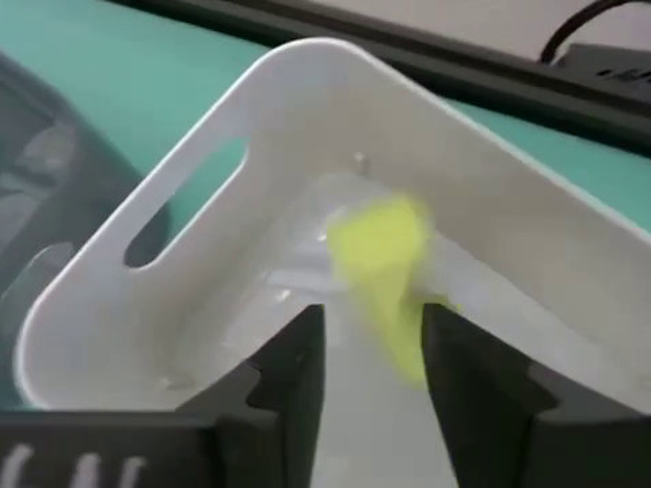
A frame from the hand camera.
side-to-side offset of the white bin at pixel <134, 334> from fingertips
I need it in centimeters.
Left by 8.2 centimeters.
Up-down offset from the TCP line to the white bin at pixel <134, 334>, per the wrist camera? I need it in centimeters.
Down by 3.2 centimeters.
